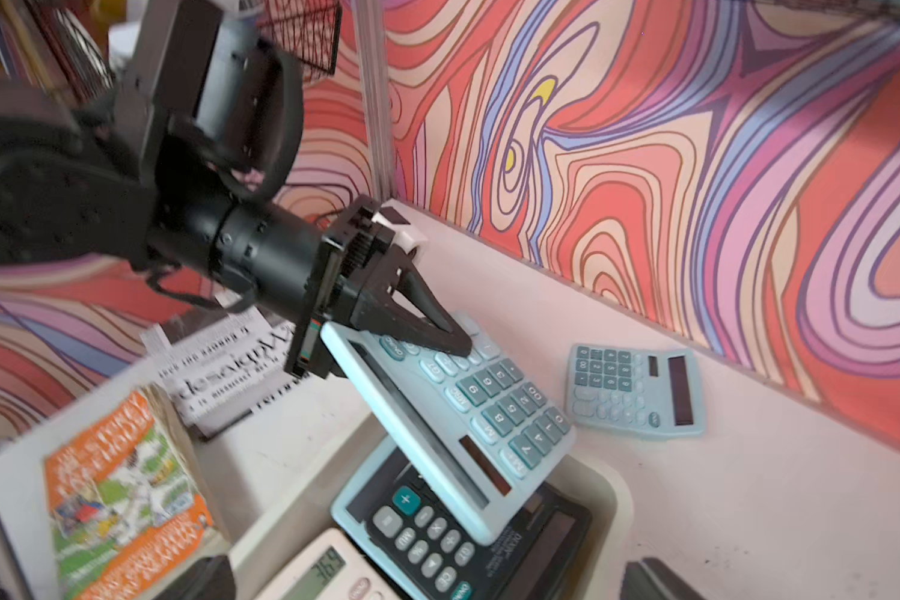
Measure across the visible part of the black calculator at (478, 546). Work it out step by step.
True span: about 17.7 cm
Edges: (358, 469), (554, 595)
Apparent span = sqrt((554 - 358)^2 + (595 - 469)^2) = 233 px
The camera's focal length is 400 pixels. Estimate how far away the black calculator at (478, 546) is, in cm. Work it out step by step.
Distance = focal length * true span / apparent span = 400 * 17.7 / 233 = 30.4 cm
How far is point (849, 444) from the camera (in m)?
0.47
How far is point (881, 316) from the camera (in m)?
0.45
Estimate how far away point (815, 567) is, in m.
0.39
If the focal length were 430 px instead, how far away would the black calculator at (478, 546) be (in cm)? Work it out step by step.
Distance = focal length * true span / apparent span = 430 * 17.7 / 233 = 32.7 cm
